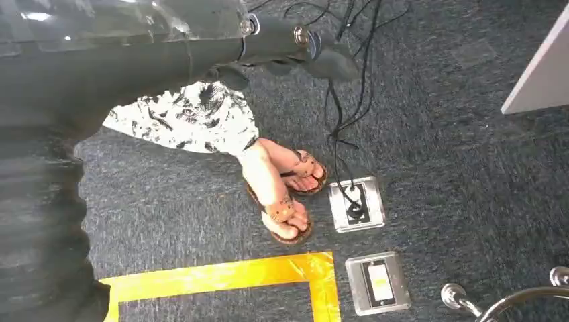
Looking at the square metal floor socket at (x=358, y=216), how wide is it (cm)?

12.1cm

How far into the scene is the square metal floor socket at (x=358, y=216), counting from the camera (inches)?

27.4in

